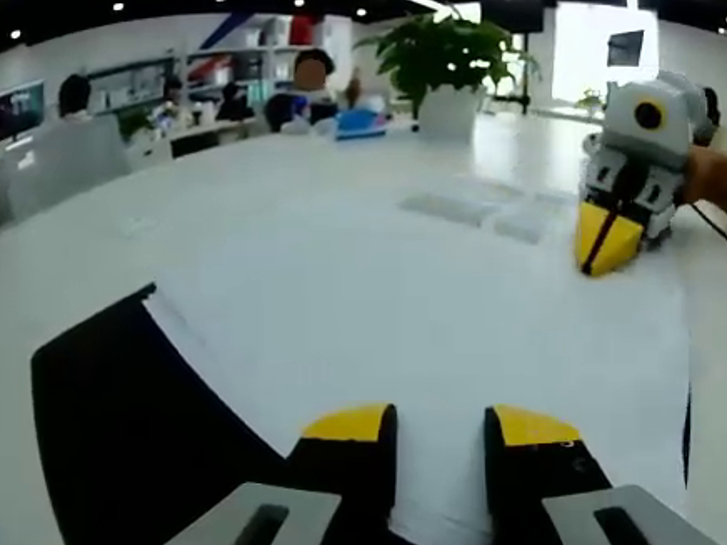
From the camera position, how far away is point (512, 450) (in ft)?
0.254

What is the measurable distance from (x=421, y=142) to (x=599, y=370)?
670mm

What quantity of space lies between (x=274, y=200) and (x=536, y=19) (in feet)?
6.572

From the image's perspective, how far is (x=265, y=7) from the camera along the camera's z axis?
4.361 meters

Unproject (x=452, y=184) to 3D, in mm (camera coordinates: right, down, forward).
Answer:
(100, -102, 386)

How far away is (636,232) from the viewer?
171 mm

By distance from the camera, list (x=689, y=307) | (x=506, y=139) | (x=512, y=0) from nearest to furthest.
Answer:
(x=689, y=307) < (x=506, y=139) < (x=512, y=0)

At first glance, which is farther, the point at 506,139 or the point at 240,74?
the point at 240,74

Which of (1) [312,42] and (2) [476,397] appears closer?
(2) [476,397]

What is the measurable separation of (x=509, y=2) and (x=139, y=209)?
2260 mm

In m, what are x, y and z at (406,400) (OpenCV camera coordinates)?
(0.015, 0.050, 0.131)

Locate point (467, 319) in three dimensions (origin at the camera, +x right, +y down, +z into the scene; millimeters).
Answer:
(52, 24, 171)

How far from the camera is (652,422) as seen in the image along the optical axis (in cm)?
9.3

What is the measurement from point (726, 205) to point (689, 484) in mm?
304

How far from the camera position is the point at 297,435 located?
0.121m

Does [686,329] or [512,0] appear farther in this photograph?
[512,0]

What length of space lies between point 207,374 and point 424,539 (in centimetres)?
11.7

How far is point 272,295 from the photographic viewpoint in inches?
8.14

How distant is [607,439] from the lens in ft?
0.310

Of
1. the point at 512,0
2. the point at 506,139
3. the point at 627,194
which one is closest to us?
the point at 627,194

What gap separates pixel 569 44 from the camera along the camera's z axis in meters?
3.677

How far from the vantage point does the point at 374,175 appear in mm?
450

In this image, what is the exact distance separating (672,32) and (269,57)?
20.185ft
